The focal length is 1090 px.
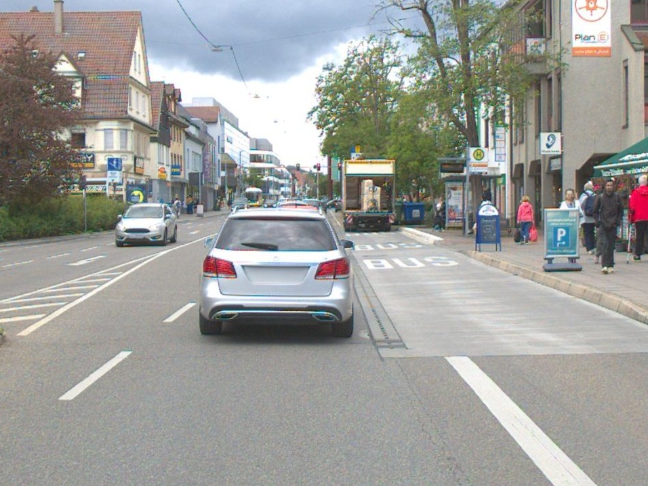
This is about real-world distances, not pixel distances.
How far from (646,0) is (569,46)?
3536 millimetres

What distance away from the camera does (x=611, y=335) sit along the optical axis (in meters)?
12.8

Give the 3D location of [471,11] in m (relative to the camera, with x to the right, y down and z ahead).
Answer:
(5.58, -8.36, 41.28)

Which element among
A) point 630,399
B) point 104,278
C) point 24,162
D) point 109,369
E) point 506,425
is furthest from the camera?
point 24,162

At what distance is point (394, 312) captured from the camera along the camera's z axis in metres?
16.0

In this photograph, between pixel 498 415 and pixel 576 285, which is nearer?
pixel 498 415

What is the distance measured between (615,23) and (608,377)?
35202mm

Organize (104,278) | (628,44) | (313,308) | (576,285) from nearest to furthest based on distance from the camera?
(313,308)
(576,285)
(104,278)
(628,44)

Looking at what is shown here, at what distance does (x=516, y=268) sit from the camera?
926 inches

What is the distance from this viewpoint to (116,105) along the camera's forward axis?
78.7 metres

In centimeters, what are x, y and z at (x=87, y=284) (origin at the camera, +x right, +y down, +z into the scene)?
(-448, 75, 2071)

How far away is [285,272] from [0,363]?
3133 millimetres

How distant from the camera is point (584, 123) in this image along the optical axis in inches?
1684

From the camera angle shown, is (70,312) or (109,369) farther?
(70,312)

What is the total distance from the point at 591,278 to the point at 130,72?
2538 inches

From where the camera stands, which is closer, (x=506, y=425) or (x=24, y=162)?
(x=506, y=425)

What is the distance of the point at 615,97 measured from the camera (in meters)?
42.7

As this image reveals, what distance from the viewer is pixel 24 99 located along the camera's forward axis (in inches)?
1826

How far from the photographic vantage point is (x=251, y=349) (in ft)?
38.5

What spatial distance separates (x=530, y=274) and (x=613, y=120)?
22779mm

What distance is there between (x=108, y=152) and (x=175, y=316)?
65.0 meters

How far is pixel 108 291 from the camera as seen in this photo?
746 inches

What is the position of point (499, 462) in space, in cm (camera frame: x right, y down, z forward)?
(107, 127, 670)
